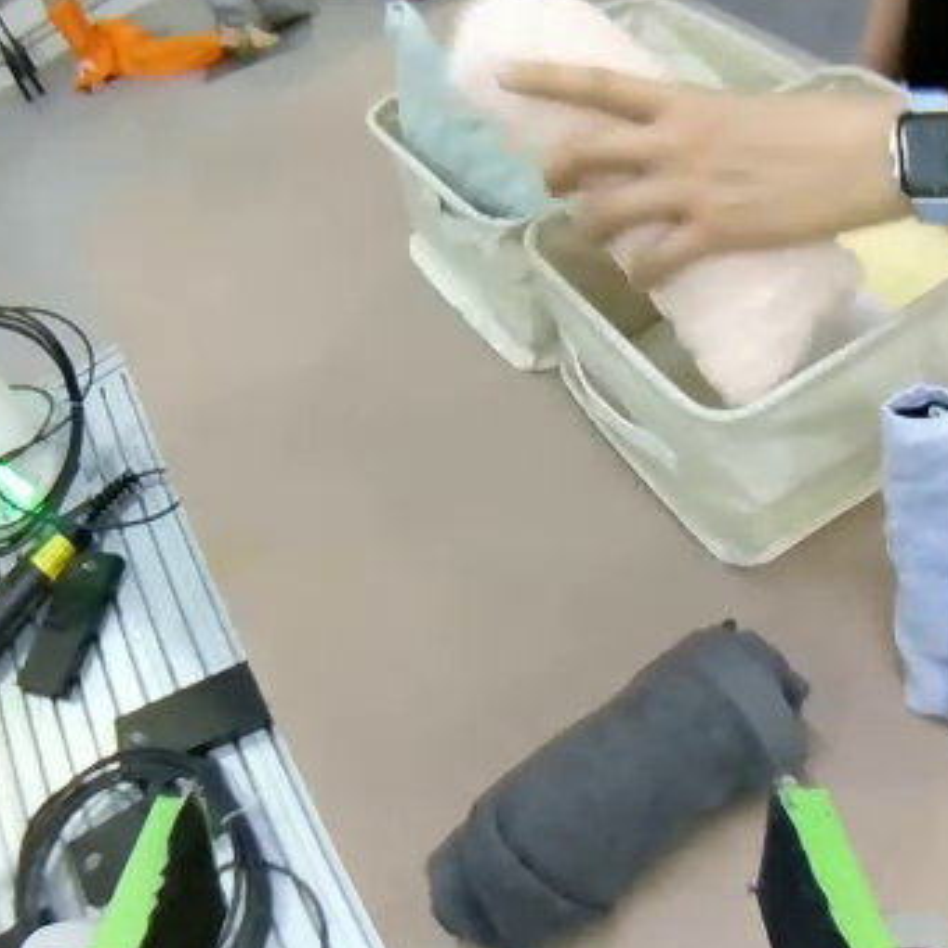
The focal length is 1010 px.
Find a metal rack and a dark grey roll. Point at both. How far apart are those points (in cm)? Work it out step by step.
Metal rack: at (182, 595), depth ≈ 88.5 cm
Dark grey roll: at (628, 787), depth ≈ 45.8 cm
Difference across the image ≈ 35.3 cm
Depth difference = 88.5 - 45.8 = 42.7 cm
Distance = √(difference across the image² + depth difference²) = √(35.3² + 42.7²) = 55.4 cm
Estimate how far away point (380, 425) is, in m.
0.733
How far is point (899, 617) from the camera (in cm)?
48.0
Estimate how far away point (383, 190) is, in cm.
90.9
